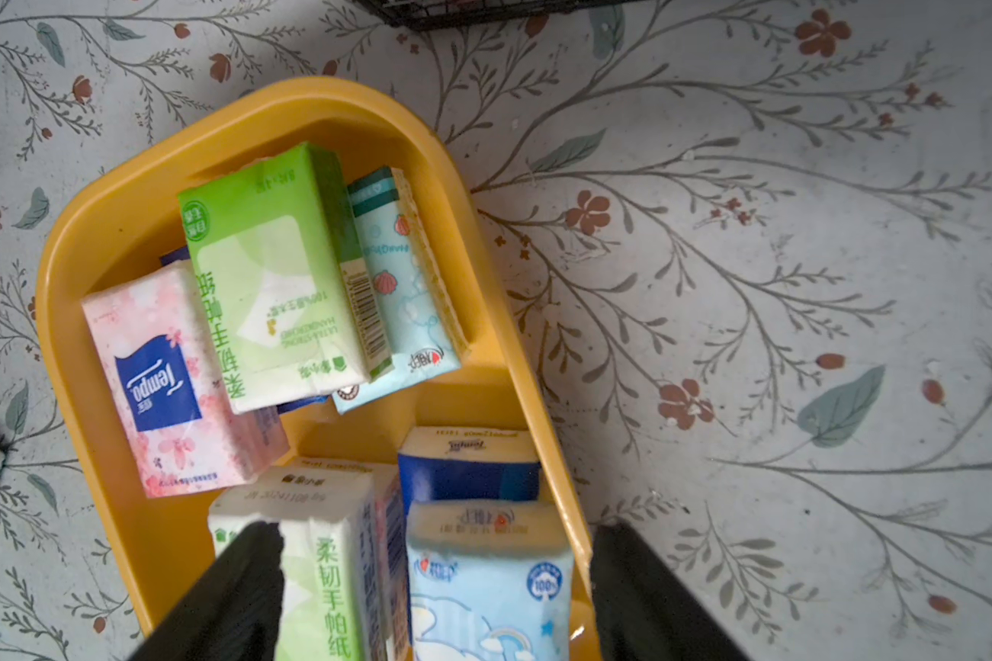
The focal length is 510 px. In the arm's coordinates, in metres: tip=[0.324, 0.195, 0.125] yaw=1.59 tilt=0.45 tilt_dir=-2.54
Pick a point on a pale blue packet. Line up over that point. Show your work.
Pale blue packet: pixel (422, 328)
Spot straight below the gripper: (522, 360)
Error right in the image ≈ -0.033 m
Error up in the image ≈ 0.019 m
Image right, in the arm's axes = (cos(yaw), sin(yaw)) = (cos(1.59), sin(1.59)) = (-0.019, 1.000)
Image up, in the arm's axes = (-sin(yaw), cos(yaw)) = (-1.000, -0.019)
Move = error right * image right + error up * image up = -0.033 * (-0.019, 1.000) + 0.019 * (-1.000, -0.019) = (-0.018, -0.033) m
New position = tip + move = (0.324, 0.195) + (-0.018, -0.033) = (0.306, 0.162) m
Length of the move = sqrt((-0.018)^2 + (-0.033)^2) = 0.038 m
Lined up before moving (within 0.02 m)? 0.038 >= 0.02, so no
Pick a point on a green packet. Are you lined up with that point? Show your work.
Green packet: pixel (290, 302)
Spot straight below the gripper: (522, 360)
Error right in the image ≈ -0.066 m
Error up in the image ≈ 0.031 m
Image right, in the arm's axes = (cos(yaw), sin(yaw)) = (cos(1.59), sin(1.59)) = (-0.019, 1.000)
Image up, in the arm's axes = (-sin(yaw), cos(yaw)) = (-1.000, -0.019)
Move = error right * image right + error up * image up = -0.066 * (-0.019, 1.000) + 0.031 * (-1.000, -0.019) = (-0.030, -0.067) m
New position = tip + move = (0.324, 0.195) + (-0.030, -0.067) = (0.294, 0.128) m
Length of the move = sqrt((-0.030)^2 + (-0.067)^2) = 0.073 m
Lined up (within 0.02 m)? 0.073 >= 0.02, so no
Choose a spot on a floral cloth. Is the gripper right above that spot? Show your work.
Floral cloth: pixel (839, 219)
Spot straight below the gripper: (522, 360)
Error right in the image ≈ 0.109 m
Error up in the image ≈ 0.056 m
Image right, in the arm's axes = (cos(yaw), sin(yaw)) = (cos(1.59), sin(1.59)) = (-0.019, 1.000)
Image up, in the arm's axes = (-sin(yaw), cos(yaw)) = (-1.000, -0.019)
Move = error right * image right + error up * image up = 0.109 * (-0.019, 1.000) + 0.056 * (-1.000, -0.019) = (-0.058, 0.108) m
New position = tip + move = (0.324, 0.195) + (-0.058, 0.108) = (0.266, 0.303) m
Length of the move = sqrt((-0.058)^2 + 0.108^2) = 0.123 m
Lined up (within 0.02 m)? 0.123 >= 0.02, so no
